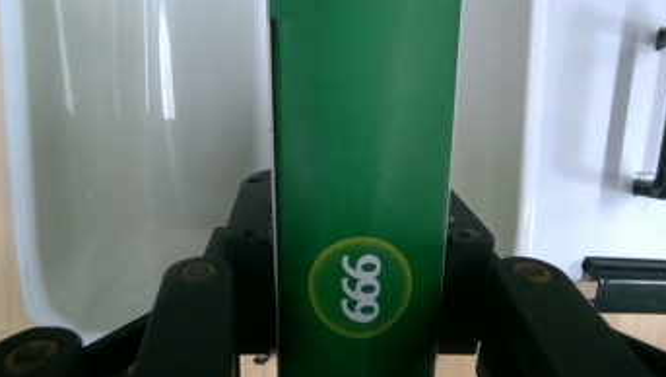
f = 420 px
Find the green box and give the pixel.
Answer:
(366, 191)
